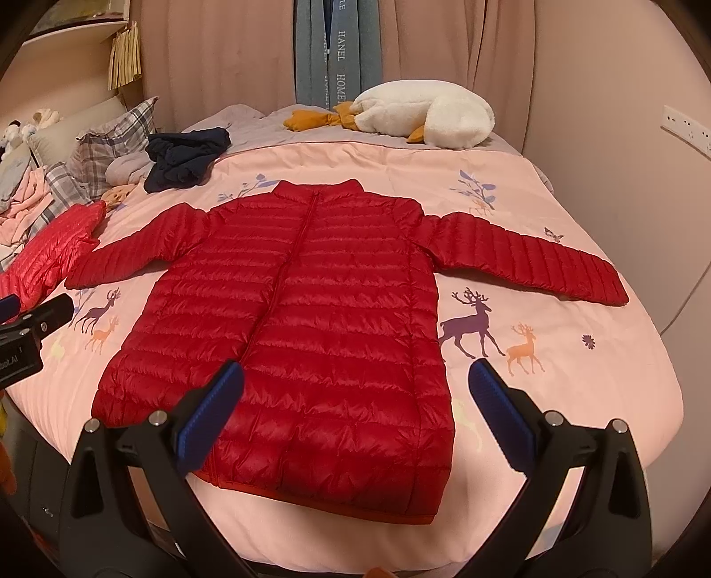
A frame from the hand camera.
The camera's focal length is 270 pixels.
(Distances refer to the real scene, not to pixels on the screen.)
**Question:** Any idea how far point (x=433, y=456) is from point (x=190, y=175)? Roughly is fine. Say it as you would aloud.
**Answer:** Thirty-five inches.

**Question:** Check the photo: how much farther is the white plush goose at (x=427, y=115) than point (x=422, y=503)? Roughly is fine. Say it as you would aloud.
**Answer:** Twenty-two inches.

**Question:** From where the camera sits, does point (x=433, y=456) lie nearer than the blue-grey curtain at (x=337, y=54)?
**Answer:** Yes.

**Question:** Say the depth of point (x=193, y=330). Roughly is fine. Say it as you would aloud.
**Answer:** Eleven inches.

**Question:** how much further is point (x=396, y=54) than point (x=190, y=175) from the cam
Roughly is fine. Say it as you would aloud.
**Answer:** Thirteen inches.

